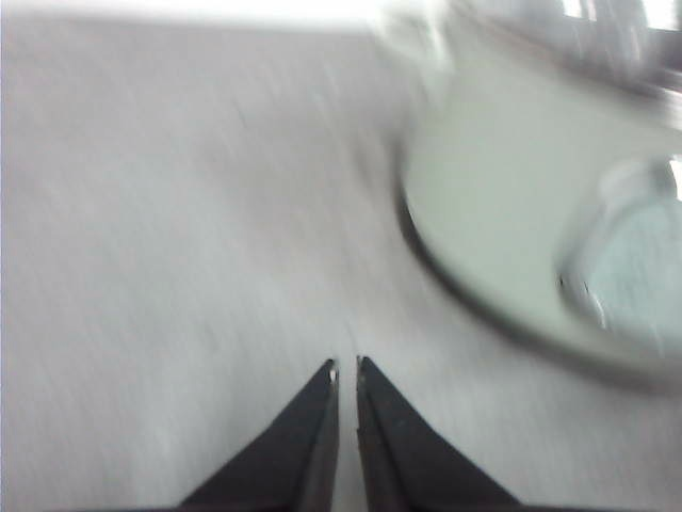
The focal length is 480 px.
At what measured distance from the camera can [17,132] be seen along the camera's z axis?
39.9cm

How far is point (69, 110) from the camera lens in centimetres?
43.8

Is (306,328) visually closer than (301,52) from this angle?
Yes

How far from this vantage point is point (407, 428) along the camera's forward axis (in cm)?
9.1

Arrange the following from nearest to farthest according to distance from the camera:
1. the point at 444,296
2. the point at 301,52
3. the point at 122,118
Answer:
the point at 444,296 → the point at 122,118 → the point at 301,52

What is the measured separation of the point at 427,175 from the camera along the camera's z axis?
0.27 metres

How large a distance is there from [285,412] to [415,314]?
7.44 inches

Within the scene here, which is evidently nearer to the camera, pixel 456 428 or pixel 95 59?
pixel 456 428

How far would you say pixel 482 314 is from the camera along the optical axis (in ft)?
0.93

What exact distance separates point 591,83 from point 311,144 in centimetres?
28.2

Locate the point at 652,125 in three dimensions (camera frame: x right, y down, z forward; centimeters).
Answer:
(10.3, -4.5, 16.8)

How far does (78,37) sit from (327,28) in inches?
12.44

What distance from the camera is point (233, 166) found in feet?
1.27

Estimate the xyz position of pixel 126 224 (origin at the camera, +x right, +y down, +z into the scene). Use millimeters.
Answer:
(-151, -20, 322)

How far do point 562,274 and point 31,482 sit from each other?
235 mm

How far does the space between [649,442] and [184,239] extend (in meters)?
0.28

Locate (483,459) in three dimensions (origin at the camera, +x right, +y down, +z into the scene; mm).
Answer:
(57, 90, 216)

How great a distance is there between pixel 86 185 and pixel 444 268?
0.26 metres

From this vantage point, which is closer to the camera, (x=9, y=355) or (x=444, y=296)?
(x=9, y=355)

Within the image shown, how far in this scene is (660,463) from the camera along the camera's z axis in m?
0.22

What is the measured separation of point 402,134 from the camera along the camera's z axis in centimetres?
45.6

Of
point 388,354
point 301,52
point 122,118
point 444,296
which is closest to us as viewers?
point 388,354

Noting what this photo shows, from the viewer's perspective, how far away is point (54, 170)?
362 mm
